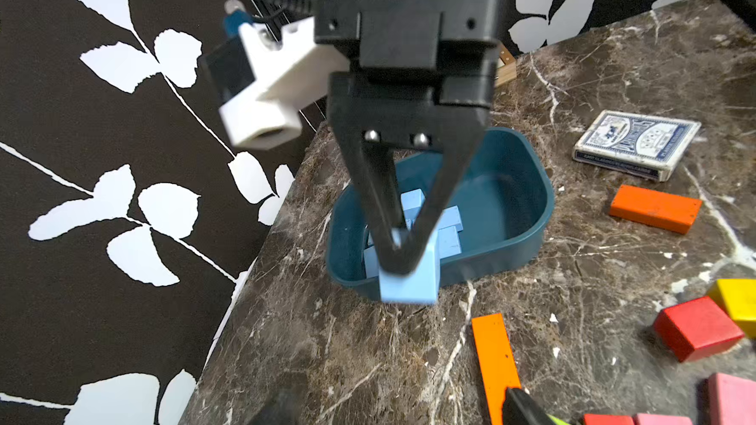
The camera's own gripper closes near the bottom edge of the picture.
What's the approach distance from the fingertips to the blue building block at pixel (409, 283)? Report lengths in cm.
5.4 cm forward.
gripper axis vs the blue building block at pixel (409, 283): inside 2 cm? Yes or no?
yes
